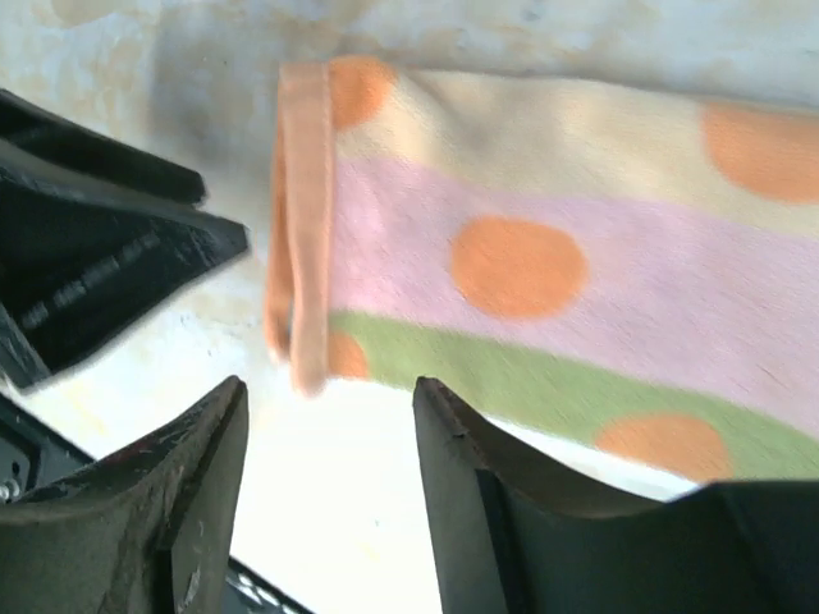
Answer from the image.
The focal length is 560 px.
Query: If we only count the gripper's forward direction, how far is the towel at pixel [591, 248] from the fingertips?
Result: Approx. 52 mm.
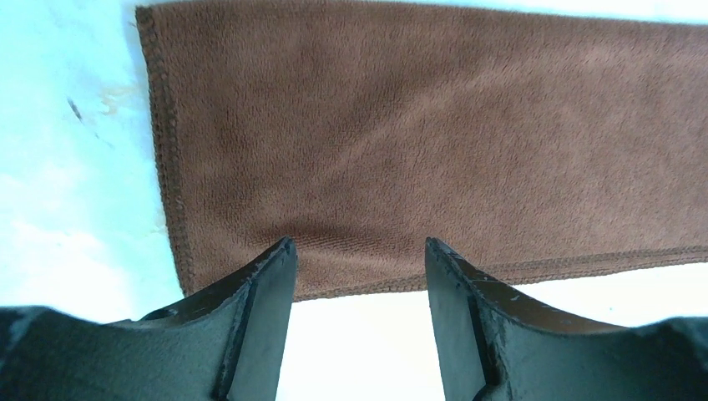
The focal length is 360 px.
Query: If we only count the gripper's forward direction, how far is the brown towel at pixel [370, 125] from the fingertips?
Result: Approx. 63 mm.
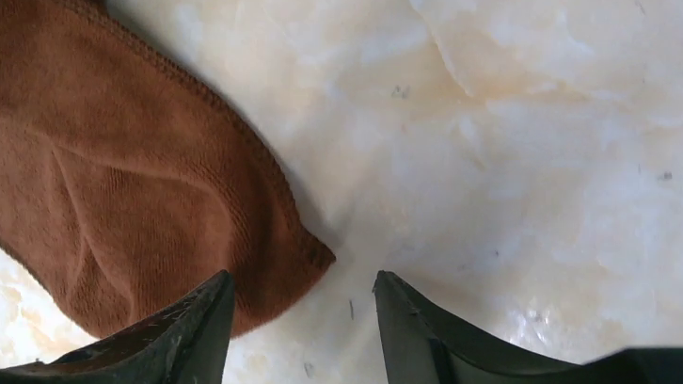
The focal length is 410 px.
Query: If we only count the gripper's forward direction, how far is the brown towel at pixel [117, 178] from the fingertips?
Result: Approx. 51 mm.
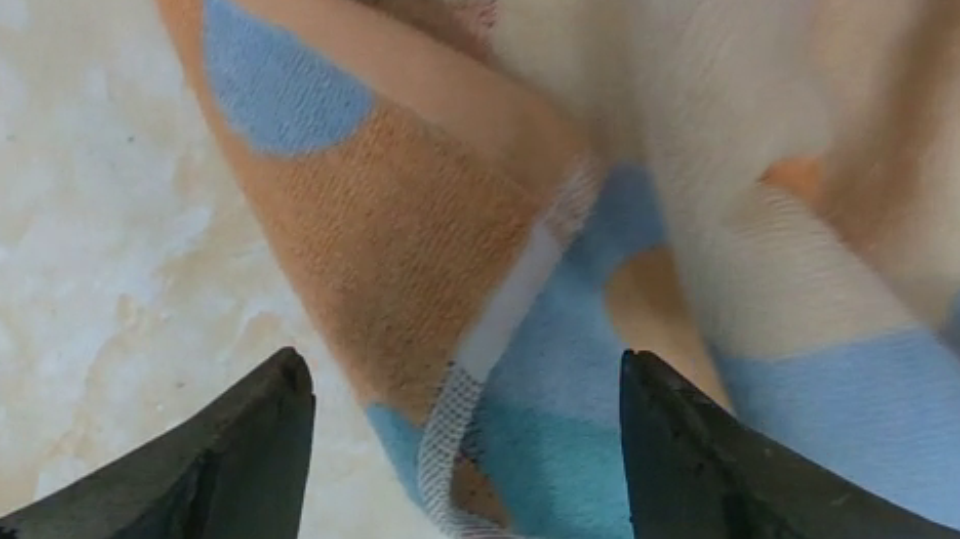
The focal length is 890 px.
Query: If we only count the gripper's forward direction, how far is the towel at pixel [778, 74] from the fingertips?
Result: Approx. 16 mm.
